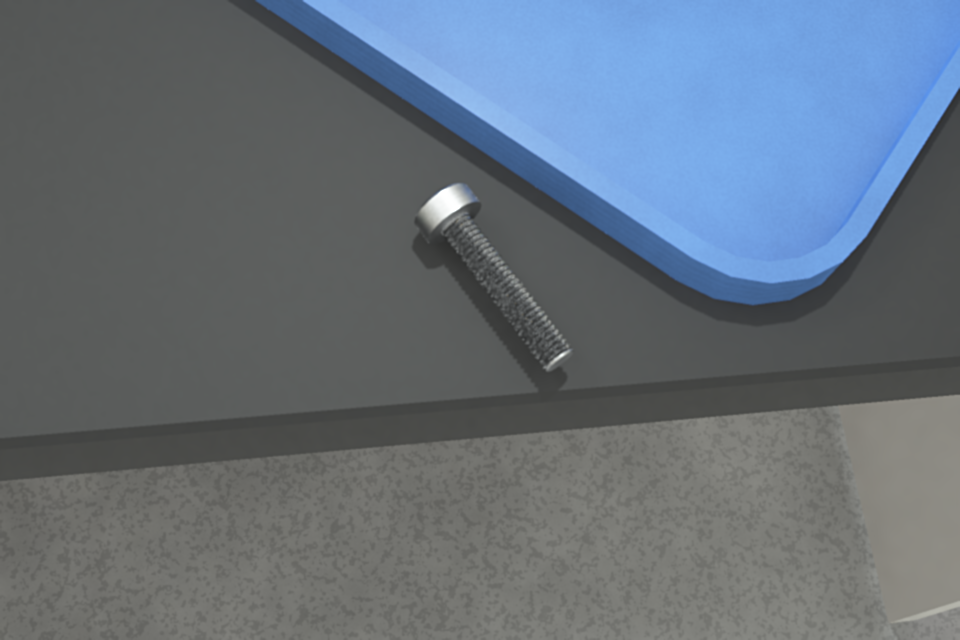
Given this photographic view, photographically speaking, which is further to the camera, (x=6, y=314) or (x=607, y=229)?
(x=607, y=229)

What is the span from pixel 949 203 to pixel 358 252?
0.487ft

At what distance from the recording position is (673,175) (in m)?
0.300

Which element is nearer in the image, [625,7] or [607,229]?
[607,229]

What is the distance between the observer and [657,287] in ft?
0.960

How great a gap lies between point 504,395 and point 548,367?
0.52 inches

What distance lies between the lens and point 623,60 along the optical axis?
1.020 feet

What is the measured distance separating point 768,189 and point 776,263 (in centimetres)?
2.7

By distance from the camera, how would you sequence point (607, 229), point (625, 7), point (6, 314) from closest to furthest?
point (6, 314), point (607, 229), point (625, 7)

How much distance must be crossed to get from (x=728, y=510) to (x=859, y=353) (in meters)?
0.633

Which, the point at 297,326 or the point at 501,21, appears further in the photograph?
the point at 501,21

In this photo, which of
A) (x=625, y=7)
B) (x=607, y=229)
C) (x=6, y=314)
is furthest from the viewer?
(x=625, y=7)

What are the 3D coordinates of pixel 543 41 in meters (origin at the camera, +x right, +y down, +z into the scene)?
(0.016, -0.070, 0.310)

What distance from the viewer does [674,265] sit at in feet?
0.948

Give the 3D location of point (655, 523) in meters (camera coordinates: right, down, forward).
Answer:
(0.127, 0.148, 0.894)

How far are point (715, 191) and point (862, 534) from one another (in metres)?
0.675

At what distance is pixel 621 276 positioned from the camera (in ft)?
0.960

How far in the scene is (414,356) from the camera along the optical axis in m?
0.280

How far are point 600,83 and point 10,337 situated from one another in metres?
0.152

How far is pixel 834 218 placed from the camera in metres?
0.301

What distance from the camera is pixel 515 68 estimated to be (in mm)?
307

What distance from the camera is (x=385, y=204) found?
0.960 feet

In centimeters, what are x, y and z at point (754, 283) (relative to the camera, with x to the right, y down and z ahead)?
(6.3, -0.8, 28.2)
